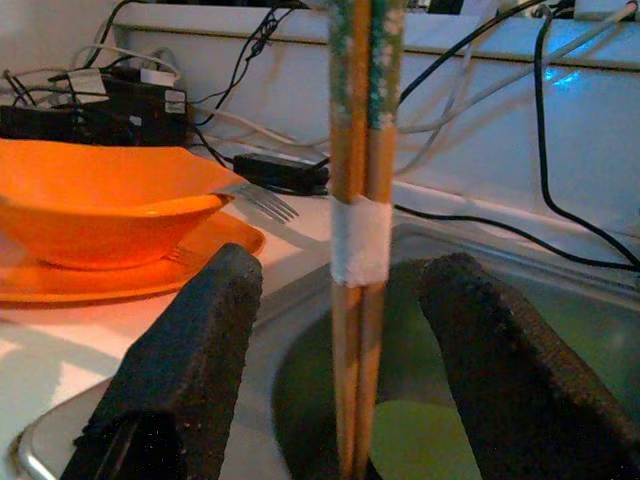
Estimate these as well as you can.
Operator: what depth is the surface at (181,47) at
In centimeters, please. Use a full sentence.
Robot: Measured from the camera, the surface at (181,47) is 68.2cm away.
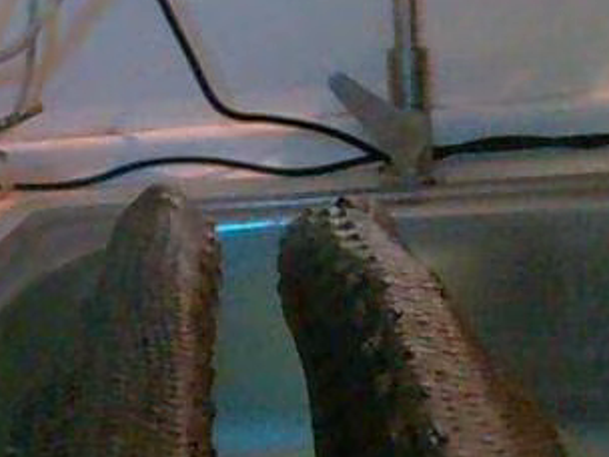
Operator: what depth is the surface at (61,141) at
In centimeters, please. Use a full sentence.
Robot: Measured from the camera, the surface at (61,141) is 58.4cm away.
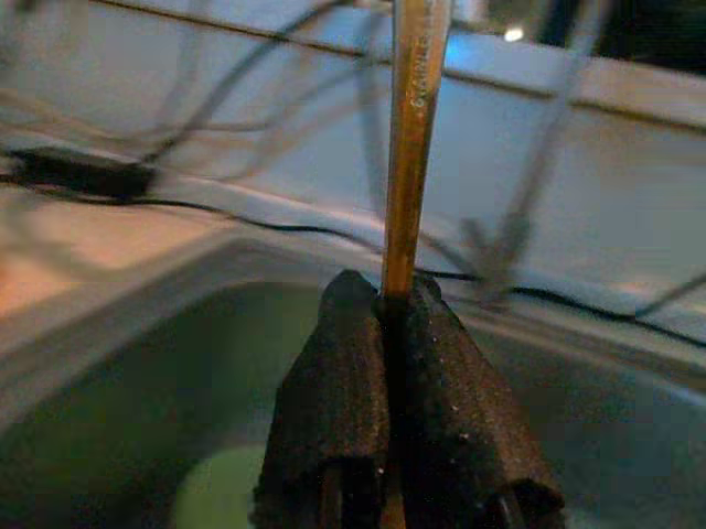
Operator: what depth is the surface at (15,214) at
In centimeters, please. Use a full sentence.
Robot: Measured from the camera, the surface at (15,214) is 38.7cm away.
